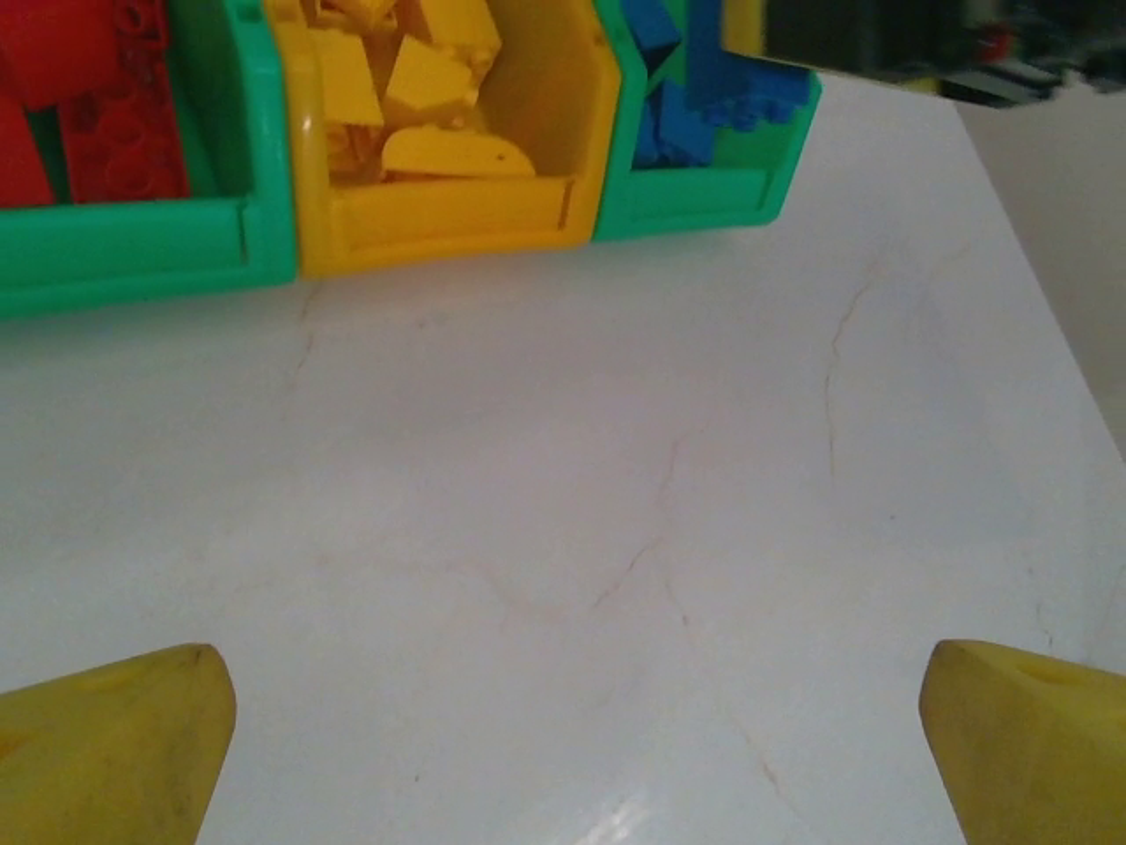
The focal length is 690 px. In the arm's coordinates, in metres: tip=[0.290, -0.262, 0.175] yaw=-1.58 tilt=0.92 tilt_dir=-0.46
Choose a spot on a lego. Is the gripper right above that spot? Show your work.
Lego: at (57, 43)
Spot straight below the gripper: (333, 678)
Gap right in the image ≈ -0.104 m
Gap up in the image ≈ 0.170 m
Image right, in the arm's axes = (cos(yaw), sin(yaw)) = (cos(-1.58), sin(-1.58)) = (-0.009, -1.000)
Image up, in the arm's axes = (-sin(yaw), cos(yaw)) = (1.000, -0.009)
Move = gap right × image right + gap up × image up = -0.104 × (-0.009, -1.000) + 0.170 × (1.000, -0.009) = (0.171, 0.102) m
Target = tip + move = (0.290, -0.262) + (0.171, 0.102) = (0.461, -0.160) m
Length of the move = √(0.171² + 0.102²) = 0.199 m
Lined up (within 0.02 m)? 0.199 ≥ 0.02, so no
